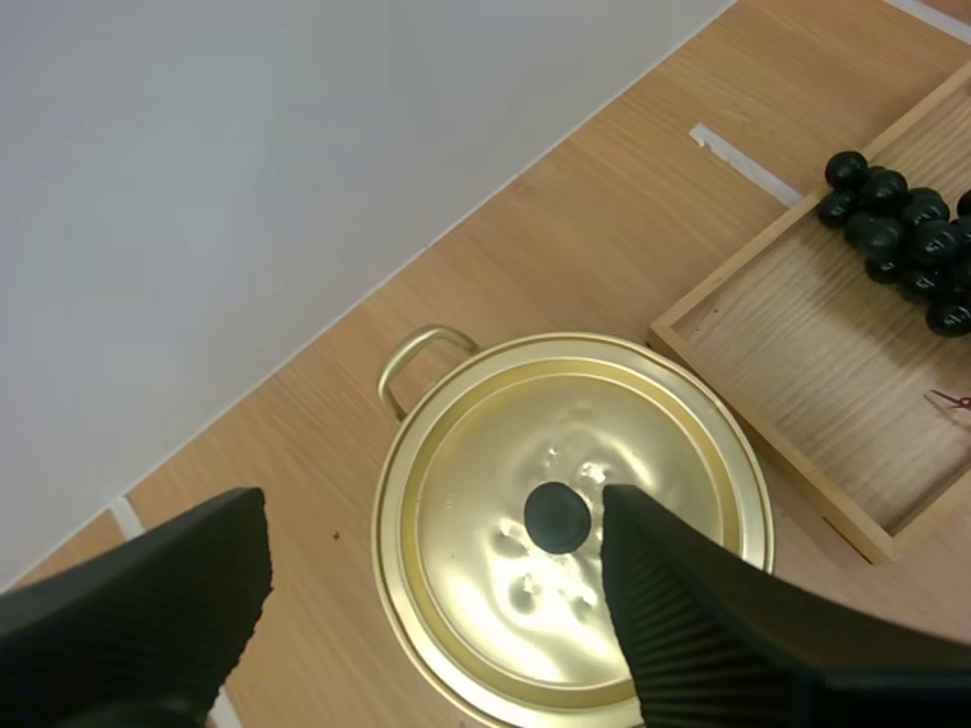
Can I get the width of the dark round knob located at (557, 514)? Roughly is fine.

The estimated width of the dark round knob located at (557, 514) is 3 cm.

Which has the larger depth value, the wooden tray or the lid?

Looking at the wooden tray and the lid, the one further back is the wooden tray.

